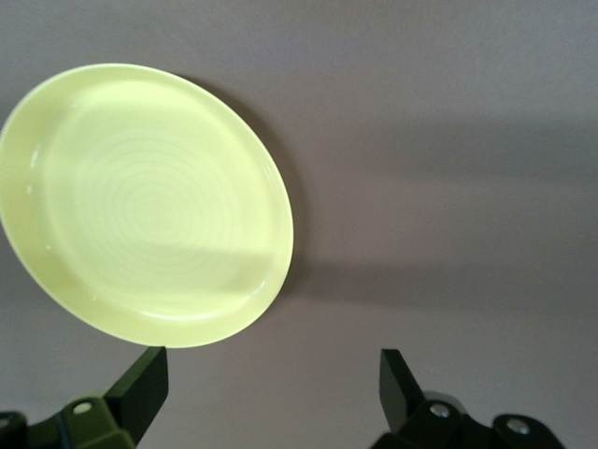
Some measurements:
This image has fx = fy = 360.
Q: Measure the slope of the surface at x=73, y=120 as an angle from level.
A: 8°
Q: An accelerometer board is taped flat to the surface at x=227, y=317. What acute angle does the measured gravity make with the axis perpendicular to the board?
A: 20°
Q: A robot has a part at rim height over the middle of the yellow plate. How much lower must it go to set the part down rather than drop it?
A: 1.4 cm
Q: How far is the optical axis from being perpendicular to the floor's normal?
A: 67°
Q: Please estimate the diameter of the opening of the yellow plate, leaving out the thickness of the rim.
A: 17.3 cm
